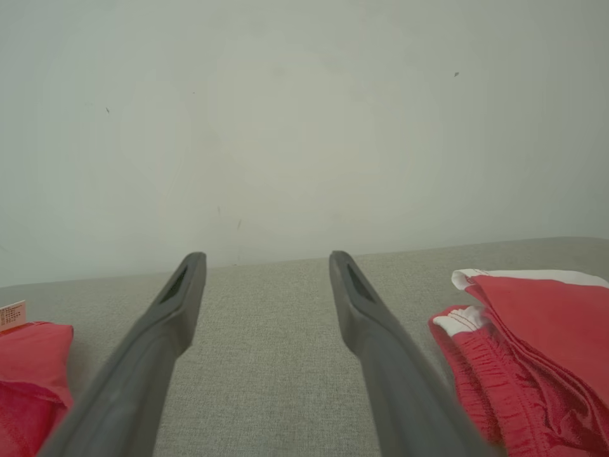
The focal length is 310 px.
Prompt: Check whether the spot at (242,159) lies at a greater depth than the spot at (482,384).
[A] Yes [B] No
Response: [A] Yes

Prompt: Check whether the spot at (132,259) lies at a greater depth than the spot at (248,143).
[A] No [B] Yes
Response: [B] Yes

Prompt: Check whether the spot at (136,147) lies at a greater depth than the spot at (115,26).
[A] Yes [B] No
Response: [A] Yes

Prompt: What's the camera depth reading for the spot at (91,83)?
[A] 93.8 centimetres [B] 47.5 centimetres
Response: [B] 47.5 centimetres

